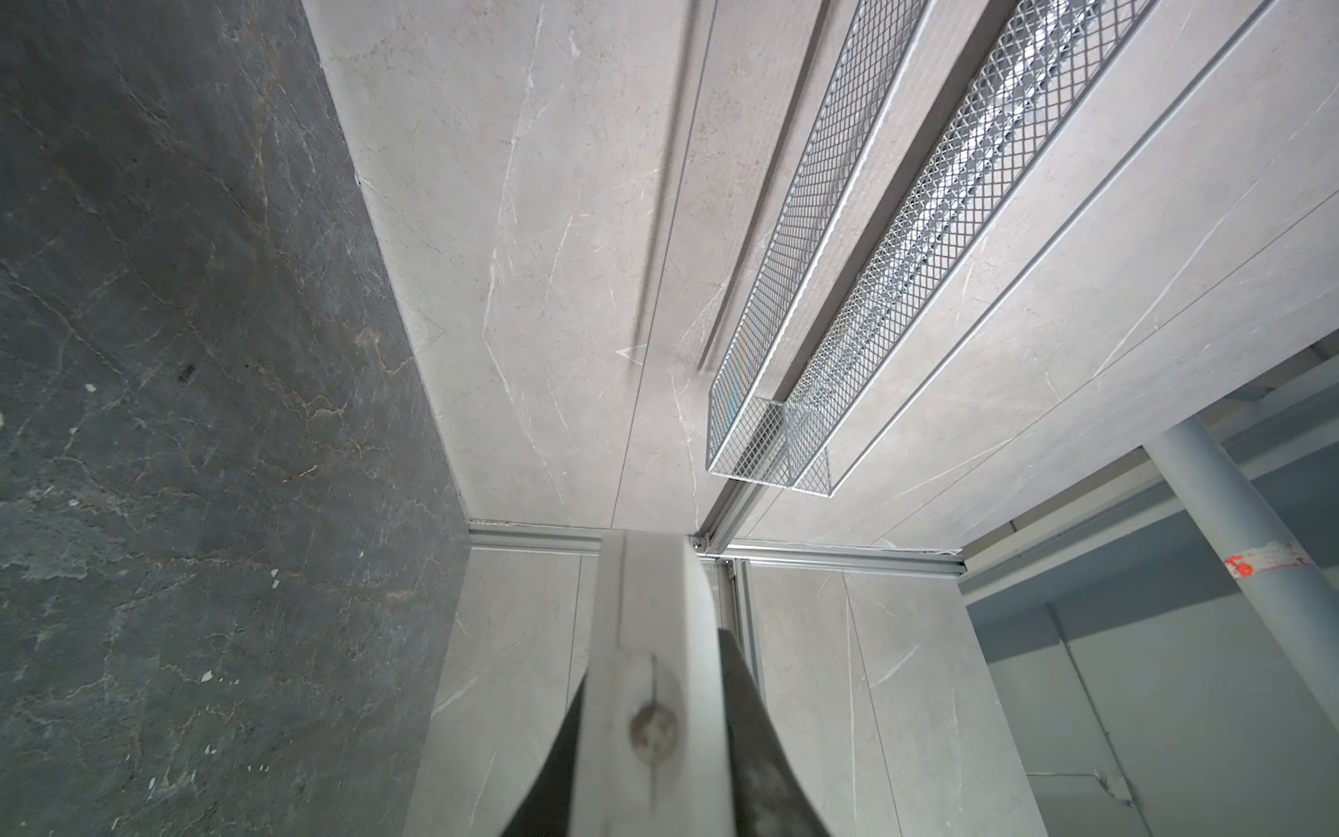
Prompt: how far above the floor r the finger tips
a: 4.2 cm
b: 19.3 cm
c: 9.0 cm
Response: b

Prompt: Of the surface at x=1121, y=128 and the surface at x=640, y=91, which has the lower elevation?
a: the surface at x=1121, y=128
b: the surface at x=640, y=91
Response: b

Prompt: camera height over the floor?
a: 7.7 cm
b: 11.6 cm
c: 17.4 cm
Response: c

